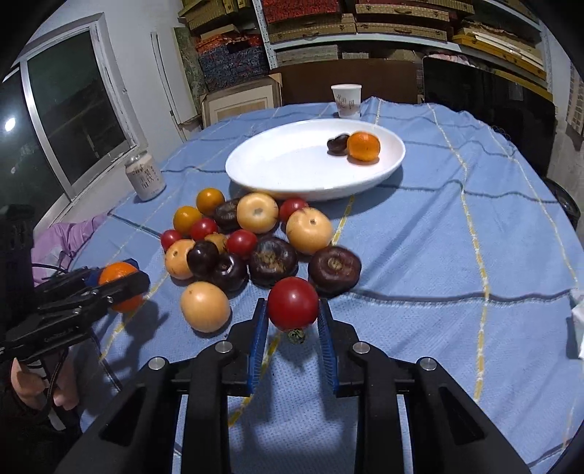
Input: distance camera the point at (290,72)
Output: 107.1cm
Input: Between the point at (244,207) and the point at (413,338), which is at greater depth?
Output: The point at (244,207)
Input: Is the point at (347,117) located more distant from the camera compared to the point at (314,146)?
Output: Yes
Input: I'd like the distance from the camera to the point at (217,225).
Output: 23.9cm
